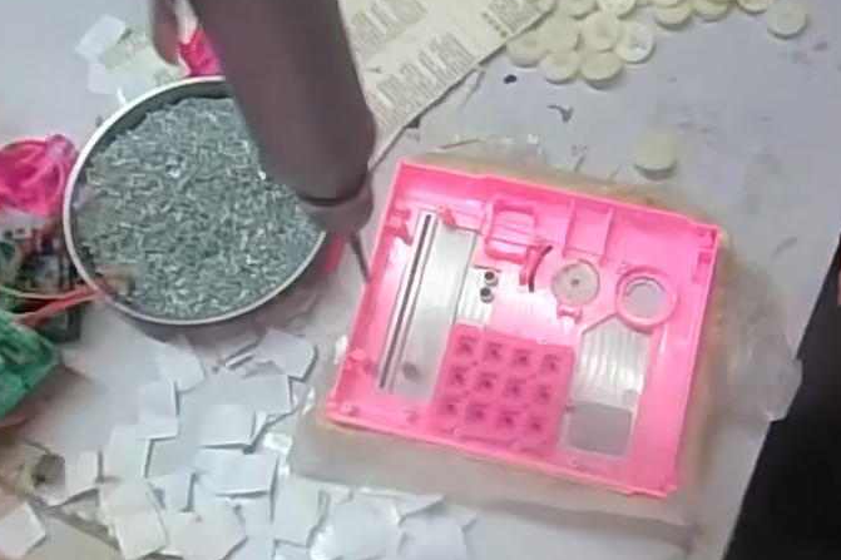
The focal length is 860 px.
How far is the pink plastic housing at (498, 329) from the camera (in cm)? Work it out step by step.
Edge pixels: (363, 288), (699, 367)
Actual span: about 16.6 cm
Span in the image = sqrt((699 - 363)^2 + (367 - 288)^2) = 345 px
Depth = focal length * actual span / span in the image = 860 * 16.6 / 345 = 41.4 cm
